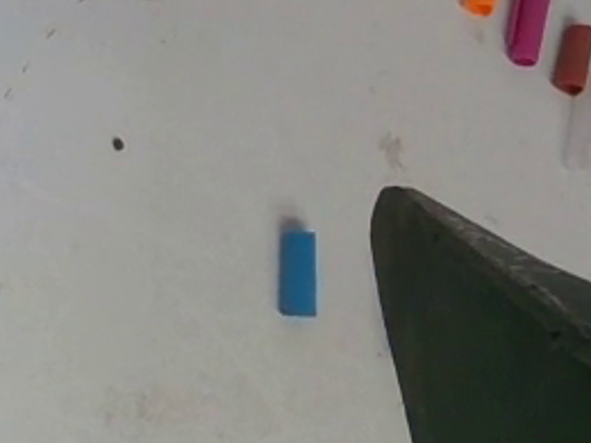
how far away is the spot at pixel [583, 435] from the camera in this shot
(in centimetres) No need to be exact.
10cm
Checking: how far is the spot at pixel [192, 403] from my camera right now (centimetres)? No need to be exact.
34cm
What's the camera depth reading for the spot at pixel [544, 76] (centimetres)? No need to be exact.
45cm
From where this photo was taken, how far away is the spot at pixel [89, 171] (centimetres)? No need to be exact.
33cm
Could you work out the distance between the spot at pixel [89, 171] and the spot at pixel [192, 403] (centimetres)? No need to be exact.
9cm
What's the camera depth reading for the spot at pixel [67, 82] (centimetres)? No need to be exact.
33cm
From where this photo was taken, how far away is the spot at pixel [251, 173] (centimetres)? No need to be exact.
36cm
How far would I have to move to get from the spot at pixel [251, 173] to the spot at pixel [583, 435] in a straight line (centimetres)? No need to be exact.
27cm
